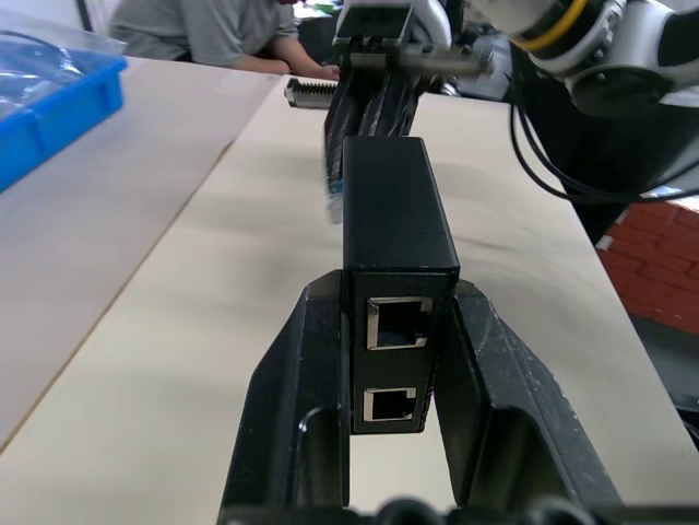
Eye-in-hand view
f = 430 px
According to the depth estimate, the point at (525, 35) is 11.2 in from the camera.
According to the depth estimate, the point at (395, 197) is 3.5 in from the camera.
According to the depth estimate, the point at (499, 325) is 2.9 in from the camera.
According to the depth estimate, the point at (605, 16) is 10.9 in from the camera.
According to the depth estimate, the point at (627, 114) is 12.8 in from the camera.
